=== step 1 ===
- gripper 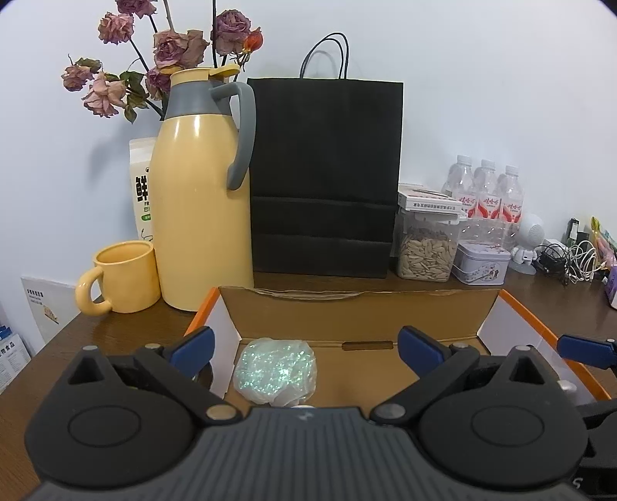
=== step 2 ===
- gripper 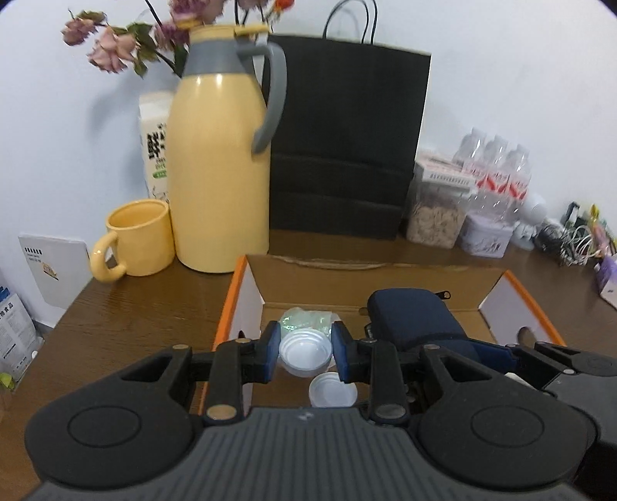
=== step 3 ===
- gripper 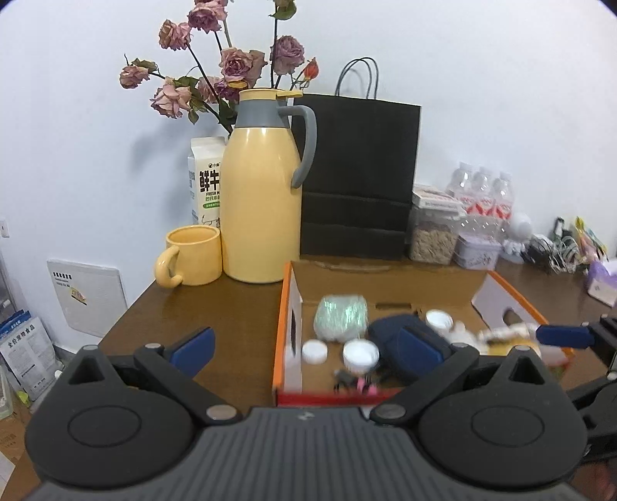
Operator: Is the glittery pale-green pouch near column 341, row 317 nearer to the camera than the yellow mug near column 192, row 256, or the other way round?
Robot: the glittery pale-green pouch
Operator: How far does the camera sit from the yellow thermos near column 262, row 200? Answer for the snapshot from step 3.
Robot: 422 mm
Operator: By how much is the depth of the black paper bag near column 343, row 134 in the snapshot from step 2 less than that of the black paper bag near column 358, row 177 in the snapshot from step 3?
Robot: 131 mm
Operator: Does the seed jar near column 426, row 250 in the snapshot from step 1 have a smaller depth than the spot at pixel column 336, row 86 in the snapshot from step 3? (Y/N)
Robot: Y
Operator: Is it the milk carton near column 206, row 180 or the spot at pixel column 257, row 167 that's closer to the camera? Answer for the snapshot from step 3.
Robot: the spot at pixel column 257, row 167
